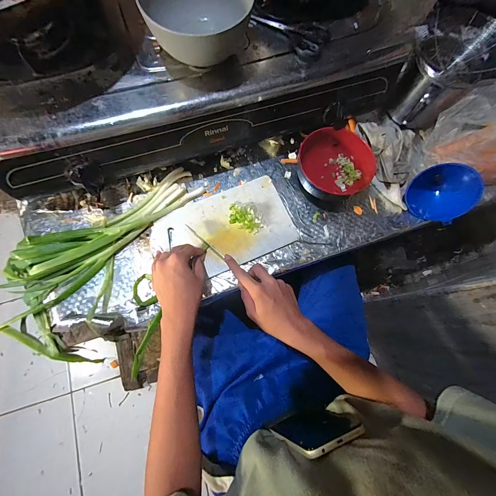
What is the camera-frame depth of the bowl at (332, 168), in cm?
50.2
